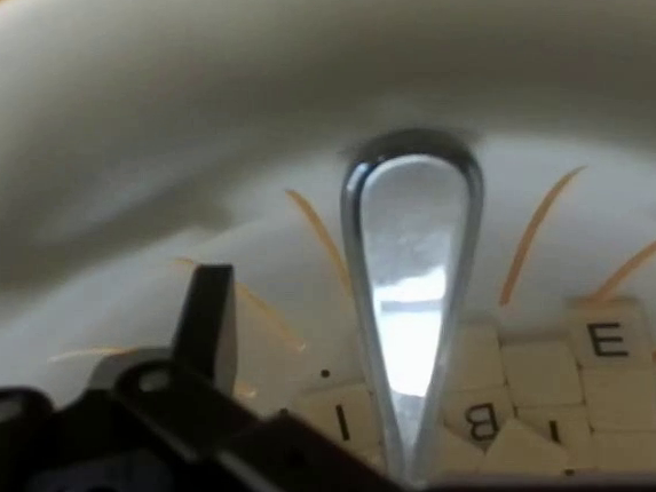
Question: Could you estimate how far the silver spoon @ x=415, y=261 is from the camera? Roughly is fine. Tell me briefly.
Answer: Maybe 148 mm.

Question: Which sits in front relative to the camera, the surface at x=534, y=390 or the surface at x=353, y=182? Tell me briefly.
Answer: Looks like the surface at x=353, y=182.

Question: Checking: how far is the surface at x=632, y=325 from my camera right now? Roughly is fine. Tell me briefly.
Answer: It's 217 mm away.

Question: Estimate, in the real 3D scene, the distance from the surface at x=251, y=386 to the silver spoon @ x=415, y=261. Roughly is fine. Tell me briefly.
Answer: Close to 100 mm.

